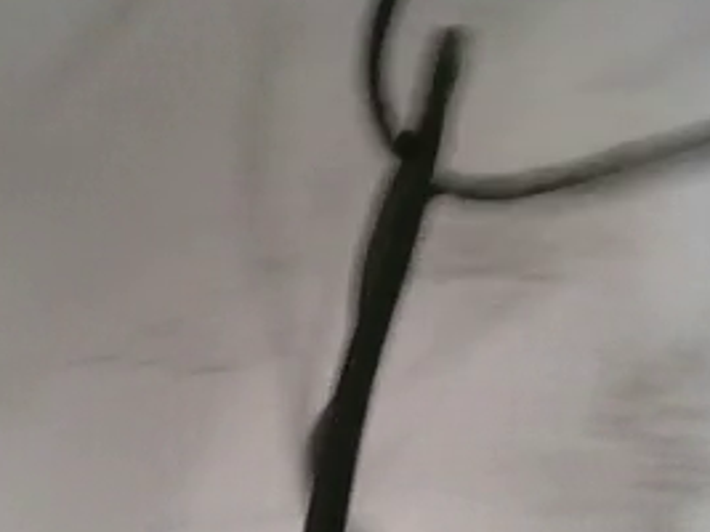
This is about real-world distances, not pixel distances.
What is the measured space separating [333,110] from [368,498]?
0.055 m

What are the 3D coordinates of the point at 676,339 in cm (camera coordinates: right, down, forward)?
(3.7, 0.9, 12.3)

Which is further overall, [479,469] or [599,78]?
[479,469]

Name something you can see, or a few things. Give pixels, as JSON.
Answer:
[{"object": "black cable", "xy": [360, 336]}]

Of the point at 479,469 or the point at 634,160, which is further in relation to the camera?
the point at 479,469

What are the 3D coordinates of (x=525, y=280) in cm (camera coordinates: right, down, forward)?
(2.0, 0.2, 12.4)

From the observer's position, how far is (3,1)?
122 millimetres

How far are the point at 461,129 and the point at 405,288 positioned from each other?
21 mm

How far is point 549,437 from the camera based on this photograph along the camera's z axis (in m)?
0.132

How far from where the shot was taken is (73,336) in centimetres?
14.1

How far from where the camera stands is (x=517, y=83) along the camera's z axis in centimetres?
11.4

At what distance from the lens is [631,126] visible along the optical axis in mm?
114

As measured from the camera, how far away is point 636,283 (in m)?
0.121

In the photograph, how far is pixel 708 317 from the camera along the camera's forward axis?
0.121 metres

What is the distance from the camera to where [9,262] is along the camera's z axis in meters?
0.138

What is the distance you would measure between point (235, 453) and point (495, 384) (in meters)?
0.039

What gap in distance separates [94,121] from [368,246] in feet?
0.119
